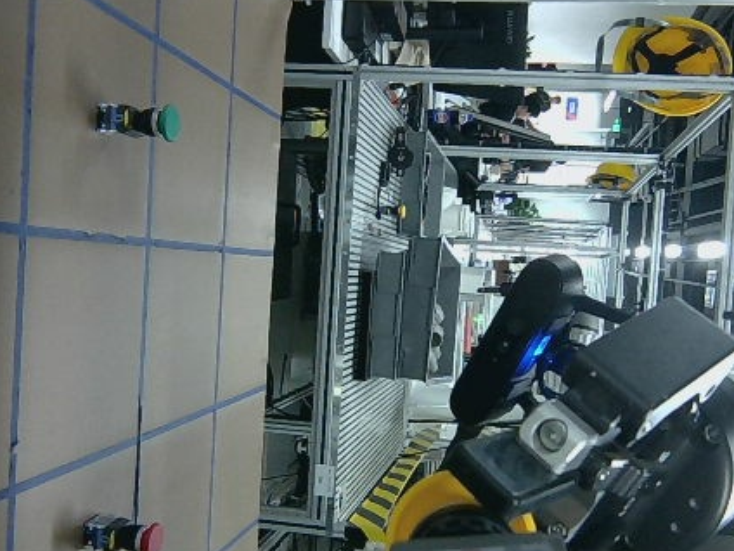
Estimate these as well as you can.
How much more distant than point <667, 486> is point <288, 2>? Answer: 112.9 cm
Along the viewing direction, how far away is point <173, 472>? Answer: 106.7 cm
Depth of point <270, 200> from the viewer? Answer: 138.1 cm
